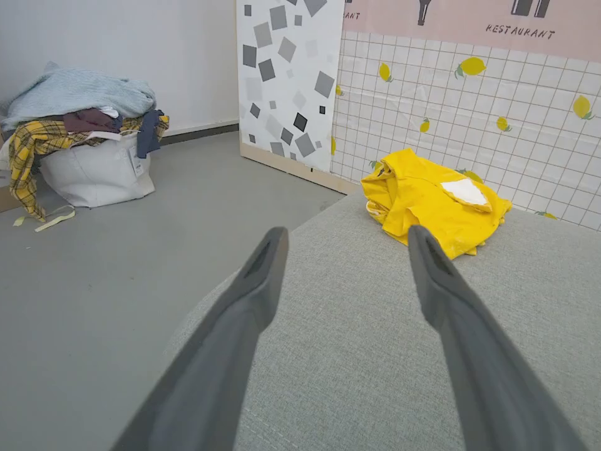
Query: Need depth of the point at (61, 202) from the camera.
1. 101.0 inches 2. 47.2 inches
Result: 2. 47.2 inches
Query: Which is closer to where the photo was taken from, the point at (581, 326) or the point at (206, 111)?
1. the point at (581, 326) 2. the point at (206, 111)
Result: 1. the point at (581, 326)
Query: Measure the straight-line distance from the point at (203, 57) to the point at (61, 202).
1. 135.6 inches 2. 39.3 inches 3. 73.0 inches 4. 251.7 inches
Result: 2. 39.3 inches
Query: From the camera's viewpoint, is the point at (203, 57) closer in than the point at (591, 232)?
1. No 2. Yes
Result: 1. No
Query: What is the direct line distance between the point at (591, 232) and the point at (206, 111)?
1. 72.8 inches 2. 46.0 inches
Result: 1. 72.8 inches
